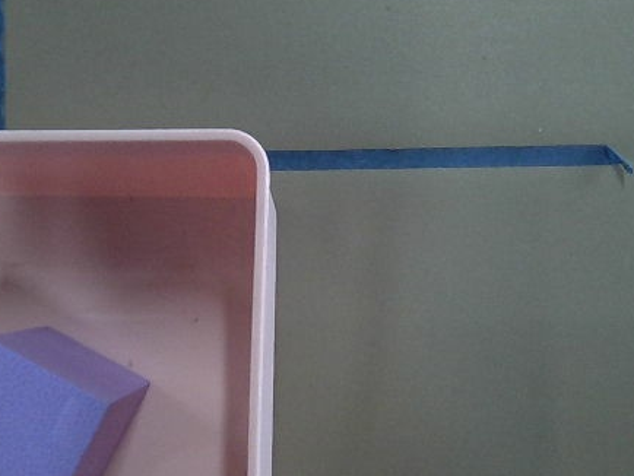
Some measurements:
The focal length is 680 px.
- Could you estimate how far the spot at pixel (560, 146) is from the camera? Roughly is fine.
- Around 33 cm.
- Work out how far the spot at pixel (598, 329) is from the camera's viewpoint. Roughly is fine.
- Roughly 33 cm from the viewpoint.
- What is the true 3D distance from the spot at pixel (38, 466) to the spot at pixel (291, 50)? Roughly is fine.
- About 23 cm.
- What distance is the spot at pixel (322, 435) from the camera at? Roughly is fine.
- Roughly 33 cm from the viewpoint.
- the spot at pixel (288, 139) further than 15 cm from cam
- Yep
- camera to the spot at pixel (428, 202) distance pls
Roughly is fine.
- Close to 34 cm.
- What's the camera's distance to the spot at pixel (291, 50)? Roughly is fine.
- 35 cm or so.
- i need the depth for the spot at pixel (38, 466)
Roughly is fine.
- That's 28 cm.
